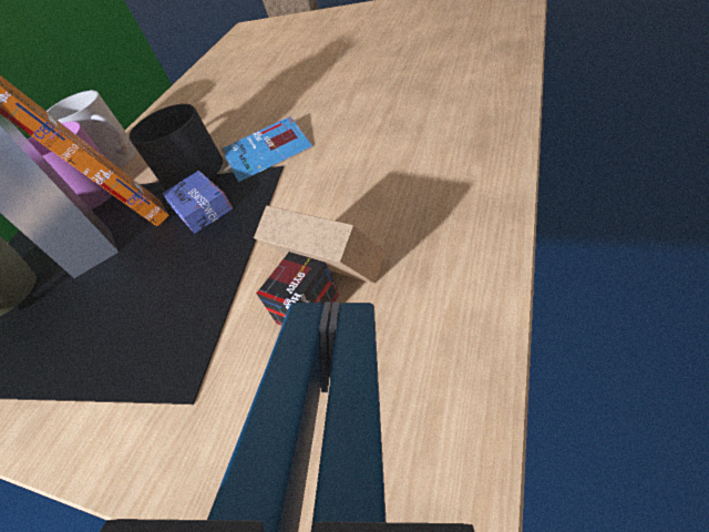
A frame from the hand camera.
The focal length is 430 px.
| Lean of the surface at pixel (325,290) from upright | 0° |
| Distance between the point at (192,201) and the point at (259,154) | 12 cm |
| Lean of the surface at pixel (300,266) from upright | 90° |
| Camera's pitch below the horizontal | 46° |
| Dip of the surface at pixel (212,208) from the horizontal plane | 90° |
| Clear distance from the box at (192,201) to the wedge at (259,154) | 3 cm |
